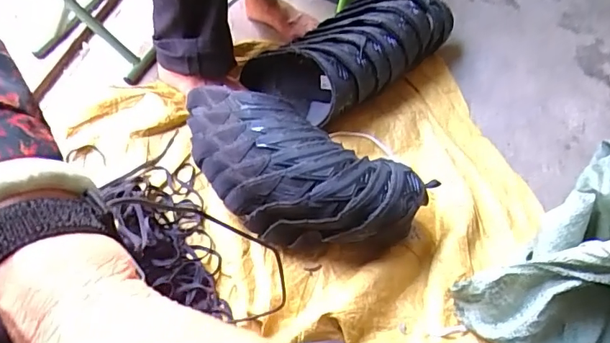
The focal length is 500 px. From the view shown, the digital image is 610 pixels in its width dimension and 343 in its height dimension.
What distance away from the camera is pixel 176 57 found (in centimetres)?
92.8

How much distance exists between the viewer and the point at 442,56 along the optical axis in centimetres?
108.9

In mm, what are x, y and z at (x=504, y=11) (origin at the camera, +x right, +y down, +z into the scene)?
(492, -393, 1225)

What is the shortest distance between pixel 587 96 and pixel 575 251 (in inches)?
20.27

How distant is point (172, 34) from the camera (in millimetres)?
901

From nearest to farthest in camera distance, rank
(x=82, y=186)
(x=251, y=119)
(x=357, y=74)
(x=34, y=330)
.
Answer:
(x=34, y=330) < (x=82, y=186) < (x=251, y=119) < (x=357, y=74)

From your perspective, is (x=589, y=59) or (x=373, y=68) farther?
(x=589, y=59)

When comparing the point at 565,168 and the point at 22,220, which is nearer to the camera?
the point at 22,220

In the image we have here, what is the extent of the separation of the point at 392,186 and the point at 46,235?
0.573 meters

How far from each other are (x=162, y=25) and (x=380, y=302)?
1.990ft

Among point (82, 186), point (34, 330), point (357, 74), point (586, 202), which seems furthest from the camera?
point (357, 74)

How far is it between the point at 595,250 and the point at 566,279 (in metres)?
0.054

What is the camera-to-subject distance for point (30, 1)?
972mm

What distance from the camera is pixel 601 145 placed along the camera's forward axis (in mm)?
951

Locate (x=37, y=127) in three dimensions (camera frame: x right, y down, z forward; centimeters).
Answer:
(-13.8, -2.2, 25.6)

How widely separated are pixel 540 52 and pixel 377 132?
476 millimetres

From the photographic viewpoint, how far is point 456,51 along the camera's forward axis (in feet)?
3.602

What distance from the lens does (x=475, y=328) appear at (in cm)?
69.7

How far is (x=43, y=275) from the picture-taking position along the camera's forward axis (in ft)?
0.646

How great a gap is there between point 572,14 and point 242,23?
2.648 feet

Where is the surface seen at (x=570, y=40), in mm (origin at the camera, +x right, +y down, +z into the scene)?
(612, -302, 1148)

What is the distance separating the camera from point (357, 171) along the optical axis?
0.732 meters

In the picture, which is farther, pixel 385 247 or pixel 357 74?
pixel 357 74
